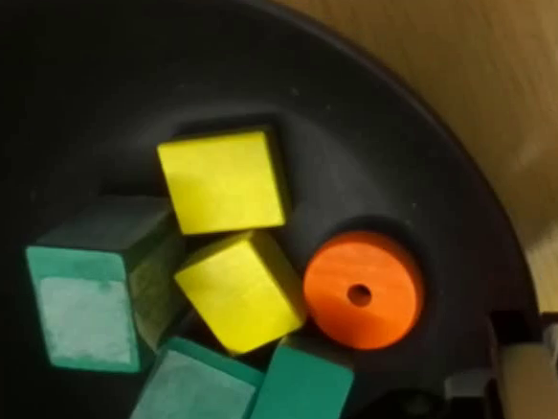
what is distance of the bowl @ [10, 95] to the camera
7.5 inches
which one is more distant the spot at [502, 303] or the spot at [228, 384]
the spot at [228, 384]
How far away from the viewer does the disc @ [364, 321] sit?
8.3 inches
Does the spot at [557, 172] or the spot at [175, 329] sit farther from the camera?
the spot at [175, 329]
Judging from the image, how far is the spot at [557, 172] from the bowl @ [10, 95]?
5.8 inches
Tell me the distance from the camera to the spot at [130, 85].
7.9 inches
